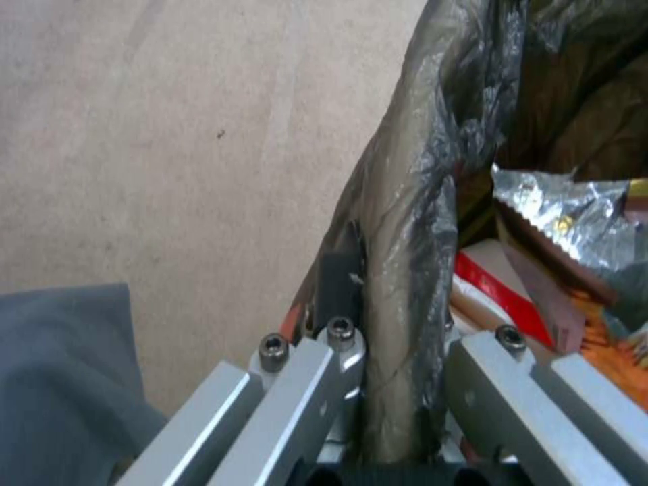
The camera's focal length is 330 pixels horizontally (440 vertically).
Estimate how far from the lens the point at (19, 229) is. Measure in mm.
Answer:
523 millimetres
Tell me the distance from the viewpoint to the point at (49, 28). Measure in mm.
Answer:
906 millimetres
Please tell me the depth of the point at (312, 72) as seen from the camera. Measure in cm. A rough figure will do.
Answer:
80 centimetres
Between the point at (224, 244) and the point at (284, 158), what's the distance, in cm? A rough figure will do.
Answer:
19 centimetres
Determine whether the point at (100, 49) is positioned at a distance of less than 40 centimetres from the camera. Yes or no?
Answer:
No
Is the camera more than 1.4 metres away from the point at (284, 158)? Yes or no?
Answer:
No
